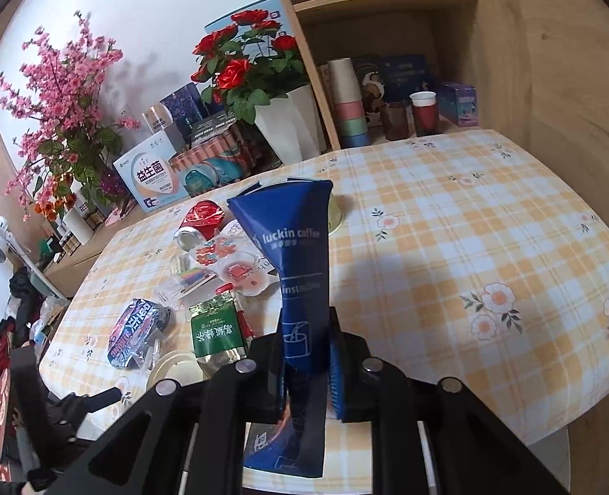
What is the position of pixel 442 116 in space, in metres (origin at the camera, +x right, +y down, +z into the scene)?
(0.418, -0.401, 0.634)

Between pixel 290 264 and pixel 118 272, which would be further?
pixel 118 272

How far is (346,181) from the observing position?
0.45m

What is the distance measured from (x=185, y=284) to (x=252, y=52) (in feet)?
1.90

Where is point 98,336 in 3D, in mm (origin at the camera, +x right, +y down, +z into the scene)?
(-394, 166, 356)

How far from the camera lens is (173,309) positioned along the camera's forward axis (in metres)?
0.34

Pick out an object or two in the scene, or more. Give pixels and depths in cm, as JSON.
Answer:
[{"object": "blue Luckin coffee box", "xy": [302, 274], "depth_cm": 8.8}]

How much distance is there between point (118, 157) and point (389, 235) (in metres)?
1.22

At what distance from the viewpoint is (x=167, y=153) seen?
2.185ft

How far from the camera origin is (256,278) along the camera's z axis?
1.016ft

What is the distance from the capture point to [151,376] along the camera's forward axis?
0.26m

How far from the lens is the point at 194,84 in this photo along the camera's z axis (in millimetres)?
671

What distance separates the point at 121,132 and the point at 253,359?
1.27 m

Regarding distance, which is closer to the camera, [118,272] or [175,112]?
[118,272]

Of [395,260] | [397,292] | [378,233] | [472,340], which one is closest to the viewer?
[472,340]

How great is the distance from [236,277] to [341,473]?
24.5 centimetres

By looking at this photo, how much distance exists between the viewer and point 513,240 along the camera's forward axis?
0.24m

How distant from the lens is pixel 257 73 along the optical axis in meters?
0.44
